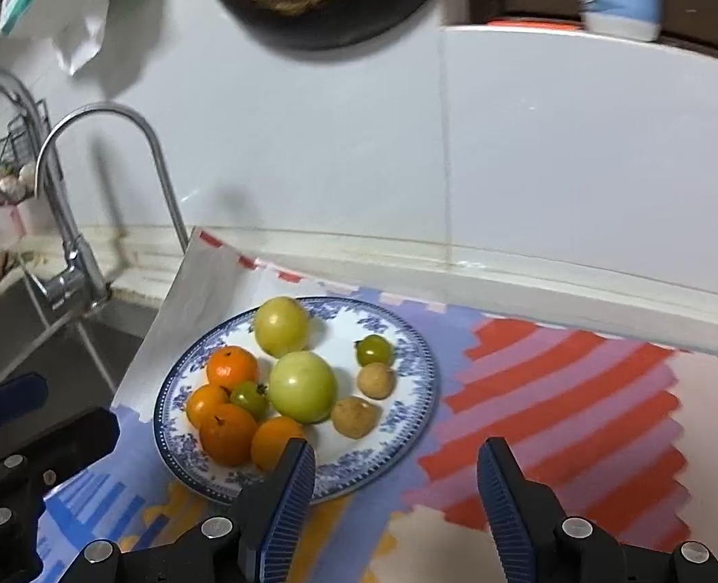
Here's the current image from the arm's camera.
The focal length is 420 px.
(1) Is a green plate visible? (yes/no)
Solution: No
(2) Is pixel column 570, row 267 less than 10 cm away from where the picture was taken? (yes/no)
Solution: No
(3) Ranking pixel column 221, row 78 and pixel column 592, row 391 by distance from the camera, which comes out farther?
Solution: pixel column 221, row 78
